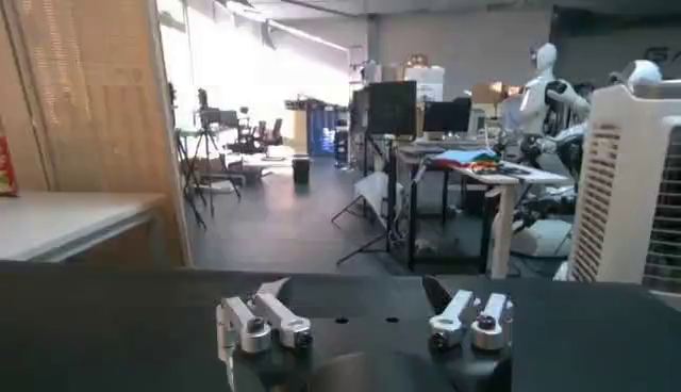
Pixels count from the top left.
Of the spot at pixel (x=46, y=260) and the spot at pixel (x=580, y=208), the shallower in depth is the spot at pixel (x=46, y=260).
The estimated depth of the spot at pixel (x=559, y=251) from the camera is 2.6 m.
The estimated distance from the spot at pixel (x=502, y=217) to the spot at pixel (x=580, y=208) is 0.4 m.
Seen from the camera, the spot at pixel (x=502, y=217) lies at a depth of 1.6 m.
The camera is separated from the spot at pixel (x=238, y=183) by 5.3 m.
